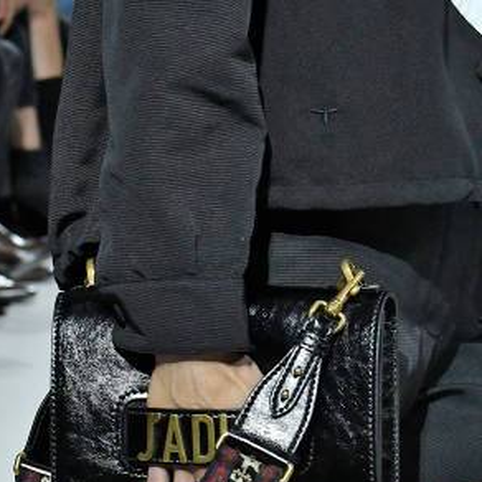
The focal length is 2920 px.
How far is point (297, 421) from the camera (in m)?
2.035
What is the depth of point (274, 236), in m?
2.084
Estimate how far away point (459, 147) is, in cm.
205.6
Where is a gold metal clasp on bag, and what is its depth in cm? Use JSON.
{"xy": [342, 294], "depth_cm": 204.9}
